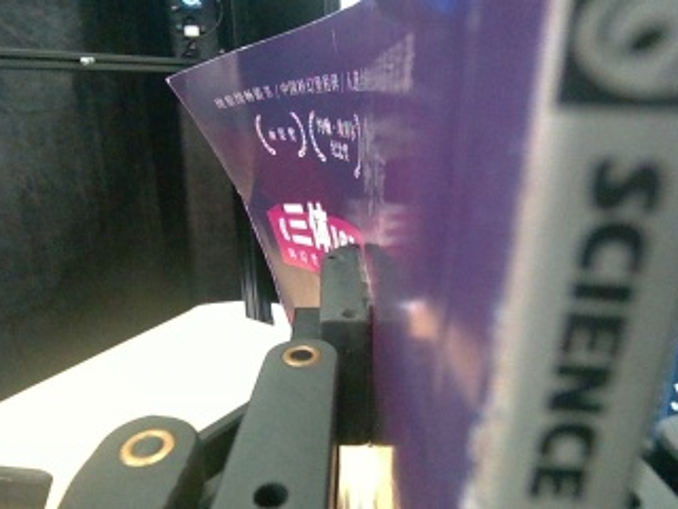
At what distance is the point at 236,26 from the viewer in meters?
1.43

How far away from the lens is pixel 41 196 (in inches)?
46.54

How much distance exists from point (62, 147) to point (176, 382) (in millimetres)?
940

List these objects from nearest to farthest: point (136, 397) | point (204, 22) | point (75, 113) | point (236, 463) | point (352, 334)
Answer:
point (236, 463)
point (352, 334)
point (136, 397)
point (75, 113)
point (204, 22)

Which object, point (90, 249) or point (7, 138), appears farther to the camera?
point (90, 249)

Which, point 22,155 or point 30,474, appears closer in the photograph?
point 30,474

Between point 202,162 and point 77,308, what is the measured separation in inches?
24.19

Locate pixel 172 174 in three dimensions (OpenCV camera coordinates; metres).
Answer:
(-0.543, -0.260, 1.506)

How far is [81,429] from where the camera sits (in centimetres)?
48.7

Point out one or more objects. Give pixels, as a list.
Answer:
- book (465, 213)

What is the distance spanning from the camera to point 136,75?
4.383 feet

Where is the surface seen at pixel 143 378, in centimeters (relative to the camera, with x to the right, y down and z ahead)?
(-24.4, 15.4, 57.2)

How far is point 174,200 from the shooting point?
1538mm

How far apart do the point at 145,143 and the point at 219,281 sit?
57.5cm

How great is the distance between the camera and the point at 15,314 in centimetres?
118.6

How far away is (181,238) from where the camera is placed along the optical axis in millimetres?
1593

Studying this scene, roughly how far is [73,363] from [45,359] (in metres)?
0.08

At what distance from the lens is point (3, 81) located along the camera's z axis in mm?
1080
